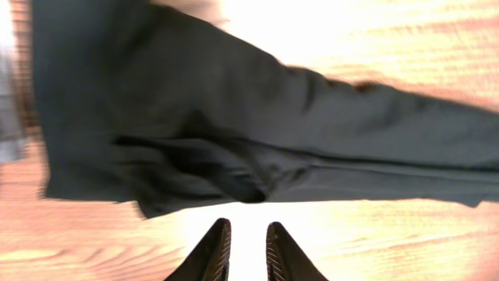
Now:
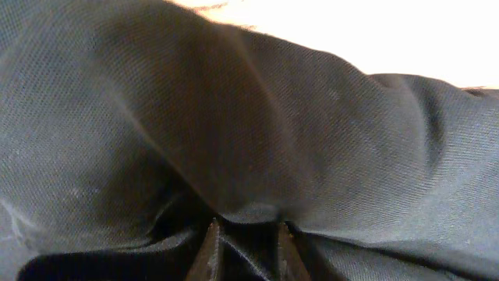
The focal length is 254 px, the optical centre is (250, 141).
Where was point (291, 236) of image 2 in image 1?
on the gripper
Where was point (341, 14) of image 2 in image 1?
[327, 34]
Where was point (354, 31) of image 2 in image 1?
[333, 42]
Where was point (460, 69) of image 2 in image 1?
[379, 63]
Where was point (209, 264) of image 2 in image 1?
on the gripper
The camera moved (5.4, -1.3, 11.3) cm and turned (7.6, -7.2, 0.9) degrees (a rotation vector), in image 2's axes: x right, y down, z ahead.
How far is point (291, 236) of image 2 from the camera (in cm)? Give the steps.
In image 1: it moves with the camera, so can't triangulate
Depth ≈ 7.8 cm
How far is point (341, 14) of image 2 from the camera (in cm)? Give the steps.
In image 1: (327, 34)
Lens distortion: small
With the camera's turn undone = (327, 34) rotated by (-7.6, 7.2, -0.9) degrees = (357, 66)
Disparity in y = 66 - 14 = 52 px
Pixels from centre = 66 - 141 = -75 px
Depth = (focal length × move down - pixels from centre × move ahead) / disparity = (254 × (-1.3) - (-75) × 11.3) / 52 = (-330.2 - (-847.5)) / 52 = 517.3 / 52 = 9.9 cm
